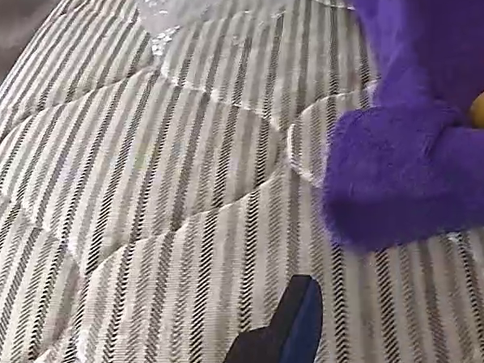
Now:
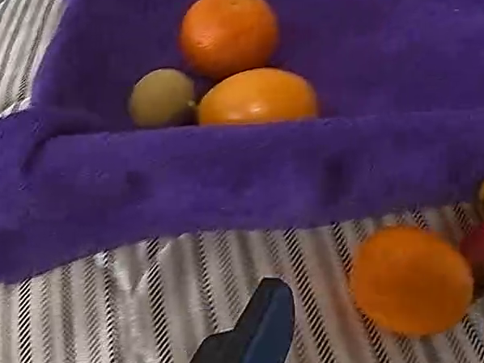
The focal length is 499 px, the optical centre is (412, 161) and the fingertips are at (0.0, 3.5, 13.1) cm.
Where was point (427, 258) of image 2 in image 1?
out of view
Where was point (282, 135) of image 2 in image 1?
out of view
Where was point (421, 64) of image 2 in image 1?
out of view
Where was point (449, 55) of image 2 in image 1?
out of view
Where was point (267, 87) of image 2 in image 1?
out of view
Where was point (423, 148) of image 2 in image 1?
out of view
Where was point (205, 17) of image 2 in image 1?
out of view
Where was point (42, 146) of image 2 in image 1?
[442, 135]
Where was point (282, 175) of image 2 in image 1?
out of view
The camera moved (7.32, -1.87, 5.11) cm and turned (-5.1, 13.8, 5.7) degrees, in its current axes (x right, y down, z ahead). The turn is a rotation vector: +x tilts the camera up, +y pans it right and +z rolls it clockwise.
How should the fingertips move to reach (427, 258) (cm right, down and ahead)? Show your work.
Same point in image 1: out of view, so can't triangulate
Depth ≈ 13.8 cm
Right of the camera = (x - centre x) * depth / focal length = (427 - 412) * 13.8 / 499 = 0.4 cm
Down from the camera = (y - centre y) * depth / focal length = (258 - 161) * 13.8 / 499 = 2.7 cm
Offset = (right, down, depth) - fingertips = (0.4, 2.7, 13.8) - (0.0, 3.5, 13.1) = (0.4, -0.8, 0.7) cm
Between the fingers? maybe
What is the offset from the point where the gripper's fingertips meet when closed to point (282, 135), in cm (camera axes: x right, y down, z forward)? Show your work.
Same point in image 1: out of view, so can't triangulate
Depth ≈ 14.2 cm
Right of the camera = (x - centre x) * depth / focal length = (282 - 412) * 14.2 / 499 = -3.7 cm
Down from the camera = (y - centre y) * depth / focal length = (135 - 161) * 14.2 / 499 = -0.7 cm
Offset = (right, down, depth) - fingertips = (-3.7, -0.7, 14.2) - (0.0, 3.5, 13.1) = (-3.7, -4.2, 1.1) cm
Between the fingers? no
